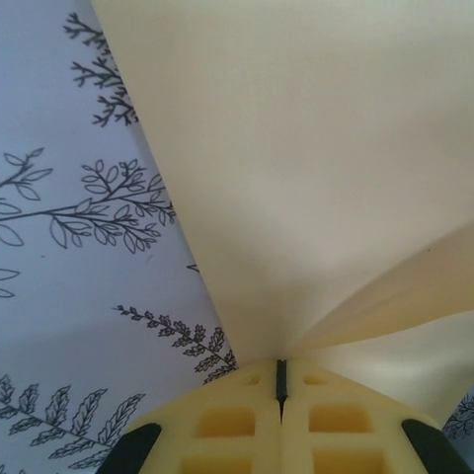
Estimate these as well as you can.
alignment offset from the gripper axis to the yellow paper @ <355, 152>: right by 1 inch and up by 2 inches
